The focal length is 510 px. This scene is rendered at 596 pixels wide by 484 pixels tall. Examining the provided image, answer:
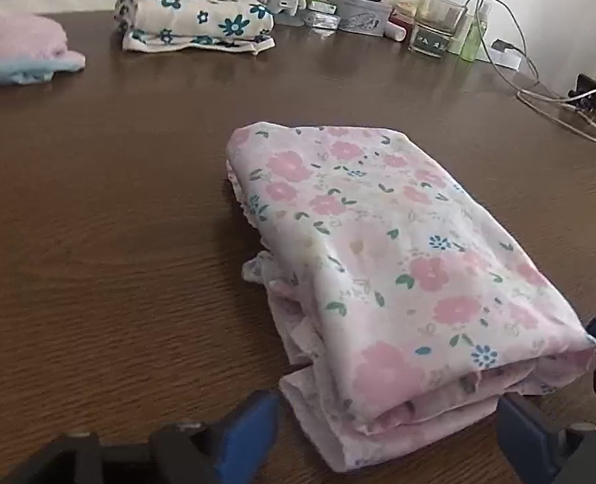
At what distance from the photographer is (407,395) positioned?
0.509ft

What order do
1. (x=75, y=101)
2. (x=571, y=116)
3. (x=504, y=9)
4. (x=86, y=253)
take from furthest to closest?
(x=504, y=9)
(x=571, y=116)
(x=75, y=101)
(x=86, y=253)

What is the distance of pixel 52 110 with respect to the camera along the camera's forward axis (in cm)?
35.1

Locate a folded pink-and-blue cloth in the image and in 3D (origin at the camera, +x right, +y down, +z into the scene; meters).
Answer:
[8, 56], at (-0.256, -0.161, 0.364)

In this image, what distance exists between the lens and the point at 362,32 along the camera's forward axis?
848 mm

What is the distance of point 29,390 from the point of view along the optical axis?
163 mm

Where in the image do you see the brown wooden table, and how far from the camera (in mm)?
[15, 232], 230 mm

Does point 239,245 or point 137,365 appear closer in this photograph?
point 137,365

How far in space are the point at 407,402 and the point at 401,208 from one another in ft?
0.312

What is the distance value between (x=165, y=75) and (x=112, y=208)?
238 mm

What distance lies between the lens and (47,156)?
294mm

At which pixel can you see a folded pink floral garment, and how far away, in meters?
[389,266], 0.198 meters

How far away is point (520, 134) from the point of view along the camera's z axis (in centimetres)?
57.0

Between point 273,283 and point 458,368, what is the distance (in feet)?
0.296

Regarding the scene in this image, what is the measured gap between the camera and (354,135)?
28.8 cm

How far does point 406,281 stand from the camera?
192mm

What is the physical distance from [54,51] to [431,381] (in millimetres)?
423

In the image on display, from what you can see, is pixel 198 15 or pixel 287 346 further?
pixel 198 15

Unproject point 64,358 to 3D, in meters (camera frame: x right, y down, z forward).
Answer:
(-0.092, 0.043, 0.178)

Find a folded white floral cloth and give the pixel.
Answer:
[195, 18]

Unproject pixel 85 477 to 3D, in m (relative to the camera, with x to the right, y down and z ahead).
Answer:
(-0.039, 0.039, 0.076)
